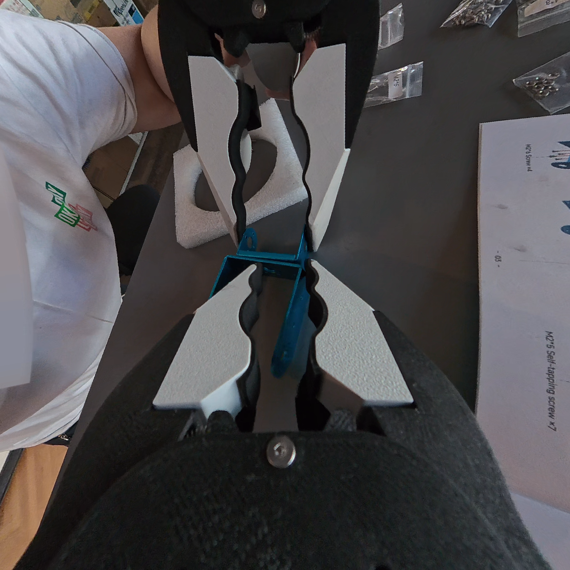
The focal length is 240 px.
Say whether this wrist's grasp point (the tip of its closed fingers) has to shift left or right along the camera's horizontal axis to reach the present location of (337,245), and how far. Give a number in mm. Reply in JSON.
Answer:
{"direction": "right", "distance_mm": 37}

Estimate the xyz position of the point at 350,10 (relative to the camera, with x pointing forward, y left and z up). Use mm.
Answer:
(99, -27, 114)

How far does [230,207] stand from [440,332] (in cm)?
13.8

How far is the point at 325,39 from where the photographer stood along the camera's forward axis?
104 millimetres

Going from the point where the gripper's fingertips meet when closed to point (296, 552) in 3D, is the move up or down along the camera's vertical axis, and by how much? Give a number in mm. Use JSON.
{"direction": "down", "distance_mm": 56}

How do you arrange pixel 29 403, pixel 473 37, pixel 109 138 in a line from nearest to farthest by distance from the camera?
pixel 473 37 < pixel 29 403 < pixel 109 138

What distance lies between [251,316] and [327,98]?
10.9 cm

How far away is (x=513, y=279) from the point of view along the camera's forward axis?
118mm

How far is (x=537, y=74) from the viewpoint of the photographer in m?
0.16

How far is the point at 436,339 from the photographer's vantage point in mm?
126

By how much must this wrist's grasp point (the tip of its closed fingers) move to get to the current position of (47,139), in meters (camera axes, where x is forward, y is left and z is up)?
(0.097, 0.246, 0.139)

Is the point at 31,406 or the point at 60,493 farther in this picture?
the point at 31,406

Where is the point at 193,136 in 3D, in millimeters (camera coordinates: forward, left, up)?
(131, 50, 81)

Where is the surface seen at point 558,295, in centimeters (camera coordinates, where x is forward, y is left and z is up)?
(10.9, -12.5, -0.5)

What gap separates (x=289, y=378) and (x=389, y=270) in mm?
90

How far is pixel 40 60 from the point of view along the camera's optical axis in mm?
238

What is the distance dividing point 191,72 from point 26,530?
2430 millimetres

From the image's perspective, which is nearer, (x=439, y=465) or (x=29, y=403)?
(x=439, y=465)

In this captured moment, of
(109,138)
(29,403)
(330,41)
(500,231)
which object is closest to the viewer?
(330,41)

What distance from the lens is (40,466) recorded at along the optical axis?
148.3 centimetres

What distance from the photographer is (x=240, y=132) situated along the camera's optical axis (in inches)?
5.35

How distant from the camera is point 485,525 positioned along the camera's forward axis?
0.134ft

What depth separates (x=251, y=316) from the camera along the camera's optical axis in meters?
0.11

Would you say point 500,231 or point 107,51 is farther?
point 107,51

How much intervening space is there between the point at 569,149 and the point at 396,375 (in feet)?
0.59

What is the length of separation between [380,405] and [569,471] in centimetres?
9.6

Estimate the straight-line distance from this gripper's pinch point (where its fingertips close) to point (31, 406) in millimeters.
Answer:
324
